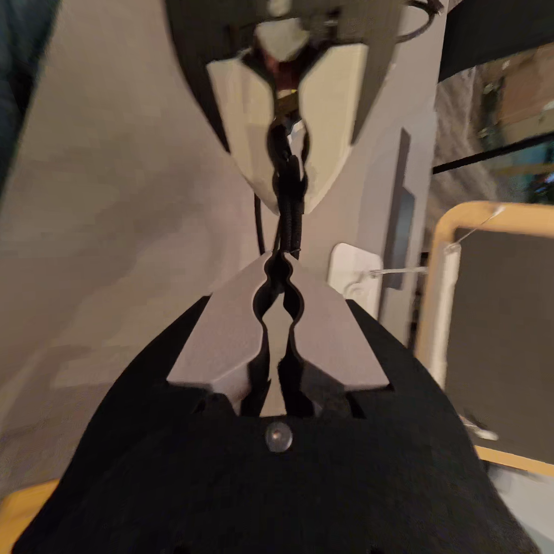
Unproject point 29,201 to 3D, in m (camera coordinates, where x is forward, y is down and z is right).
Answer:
(0.202, -0.066, -0.214)

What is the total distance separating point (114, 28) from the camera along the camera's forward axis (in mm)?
232

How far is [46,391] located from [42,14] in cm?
36.2

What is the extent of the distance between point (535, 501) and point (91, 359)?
503.9 cm

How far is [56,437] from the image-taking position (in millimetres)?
217

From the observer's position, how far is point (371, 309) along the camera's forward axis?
0.515 meters

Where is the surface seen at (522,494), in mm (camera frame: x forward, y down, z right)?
(2950, 2767, 3111)

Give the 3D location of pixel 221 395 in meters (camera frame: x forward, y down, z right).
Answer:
(0.060, 0.031, -0.014)

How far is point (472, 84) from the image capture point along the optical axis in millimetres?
2722

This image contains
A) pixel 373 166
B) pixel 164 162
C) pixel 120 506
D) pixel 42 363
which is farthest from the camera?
pixel 373 166

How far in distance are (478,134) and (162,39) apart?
3.950 m

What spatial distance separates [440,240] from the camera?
329 mm

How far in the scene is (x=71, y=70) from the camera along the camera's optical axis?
0.214 m

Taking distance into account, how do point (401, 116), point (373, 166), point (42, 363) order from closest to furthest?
point (42, 363), point (373, 166), point (401, 116)

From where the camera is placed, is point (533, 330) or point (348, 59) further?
point (533, 330)

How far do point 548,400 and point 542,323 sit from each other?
0.318 ft

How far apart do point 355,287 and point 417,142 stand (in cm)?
45.1

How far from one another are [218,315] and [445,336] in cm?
34.4

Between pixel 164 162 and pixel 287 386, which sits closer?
pixel 164 162

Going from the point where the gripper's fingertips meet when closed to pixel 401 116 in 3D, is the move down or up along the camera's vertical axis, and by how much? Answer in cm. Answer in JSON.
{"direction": "up", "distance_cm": 37.1}

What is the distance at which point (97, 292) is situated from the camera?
0.760 feet

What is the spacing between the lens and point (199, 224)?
289mm

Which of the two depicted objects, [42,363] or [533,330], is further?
[533,330]

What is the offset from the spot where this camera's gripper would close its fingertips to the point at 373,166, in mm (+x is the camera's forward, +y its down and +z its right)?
(347, -223, 206)

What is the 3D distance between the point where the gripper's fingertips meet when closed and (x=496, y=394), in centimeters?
36.5

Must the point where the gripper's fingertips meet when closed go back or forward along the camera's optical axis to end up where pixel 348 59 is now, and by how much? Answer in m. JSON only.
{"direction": "back", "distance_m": 0.055}

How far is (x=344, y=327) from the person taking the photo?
0.082 metres
